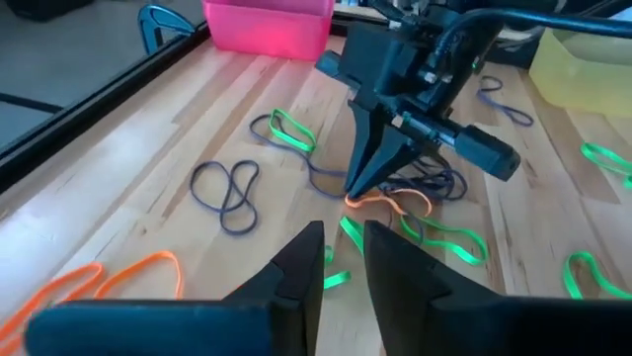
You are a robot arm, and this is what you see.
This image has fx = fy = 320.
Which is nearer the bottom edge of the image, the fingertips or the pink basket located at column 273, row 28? the fingertips
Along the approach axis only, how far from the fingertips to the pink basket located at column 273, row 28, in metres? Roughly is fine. 0.40
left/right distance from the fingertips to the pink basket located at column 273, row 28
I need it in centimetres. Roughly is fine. left 7
